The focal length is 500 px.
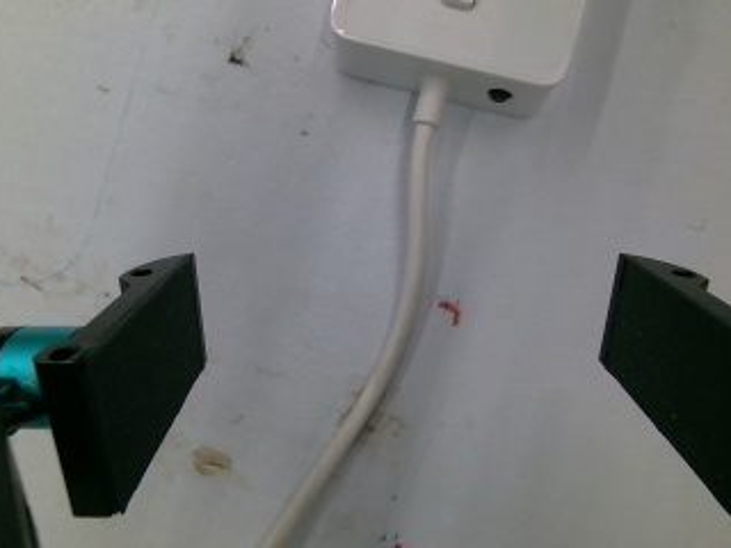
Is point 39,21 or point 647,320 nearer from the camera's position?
point 647,320

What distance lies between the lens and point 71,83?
20.7cm

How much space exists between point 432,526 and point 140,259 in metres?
0.159

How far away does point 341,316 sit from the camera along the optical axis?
0.199m

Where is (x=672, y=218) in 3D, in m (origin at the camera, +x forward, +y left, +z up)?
(0.196, -0.121, 0.022)

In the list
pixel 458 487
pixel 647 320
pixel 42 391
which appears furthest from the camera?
pixel 458 487

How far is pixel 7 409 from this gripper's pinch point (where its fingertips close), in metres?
0.075

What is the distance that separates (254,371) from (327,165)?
0.290ft

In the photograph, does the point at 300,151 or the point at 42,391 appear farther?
the point at 300,151

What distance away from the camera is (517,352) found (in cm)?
19.5

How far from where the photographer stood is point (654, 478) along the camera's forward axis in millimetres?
191

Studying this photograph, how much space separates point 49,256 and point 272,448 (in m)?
0.123

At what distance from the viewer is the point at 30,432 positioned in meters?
0.202

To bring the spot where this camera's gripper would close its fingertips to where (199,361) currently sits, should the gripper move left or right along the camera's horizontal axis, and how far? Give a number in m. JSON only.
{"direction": "left", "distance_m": 0.046}

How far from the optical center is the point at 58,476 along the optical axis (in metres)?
0.201

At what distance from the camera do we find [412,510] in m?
0.194

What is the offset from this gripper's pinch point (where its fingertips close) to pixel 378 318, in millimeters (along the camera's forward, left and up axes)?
(85, 3, -10)

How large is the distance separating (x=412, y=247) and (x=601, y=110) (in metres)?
0.095

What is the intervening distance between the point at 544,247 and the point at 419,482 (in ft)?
0.345

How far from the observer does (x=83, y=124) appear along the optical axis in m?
0.206

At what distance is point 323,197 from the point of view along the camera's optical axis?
0.201 metres

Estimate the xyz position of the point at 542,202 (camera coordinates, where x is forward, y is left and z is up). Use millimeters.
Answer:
(198, -70, 29)

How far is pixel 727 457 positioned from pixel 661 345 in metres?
0.021

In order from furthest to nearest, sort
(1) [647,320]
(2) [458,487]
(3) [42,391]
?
(2) [458,487], (1) [647,320], (3) [42,391]

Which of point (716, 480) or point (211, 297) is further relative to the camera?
point (211, 297)

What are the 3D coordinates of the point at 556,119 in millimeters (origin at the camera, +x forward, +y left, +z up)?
(199, -76, 62)

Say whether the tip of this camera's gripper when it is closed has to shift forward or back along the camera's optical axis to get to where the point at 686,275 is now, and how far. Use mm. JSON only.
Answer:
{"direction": "back", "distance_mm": 20}
